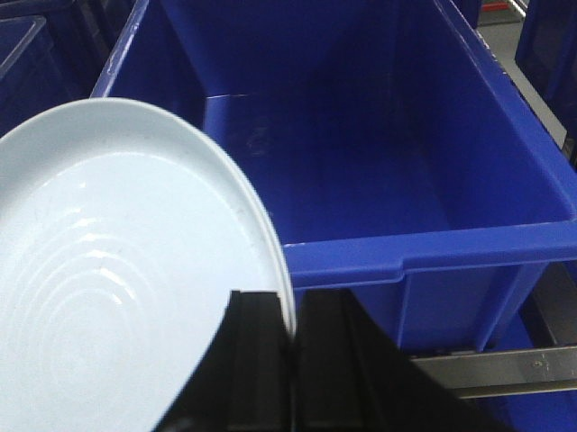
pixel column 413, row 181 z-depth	51.9 cm
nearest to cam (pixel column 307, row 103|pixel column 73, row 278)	Pixel column 73, row 278
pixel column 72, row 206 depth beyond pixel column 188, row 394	8.7 cm
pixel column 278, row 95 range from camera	69.3 cm
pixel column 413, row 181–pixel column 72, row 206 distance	42.1 cm
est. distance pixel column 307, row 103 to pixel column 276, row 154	12.0 cm
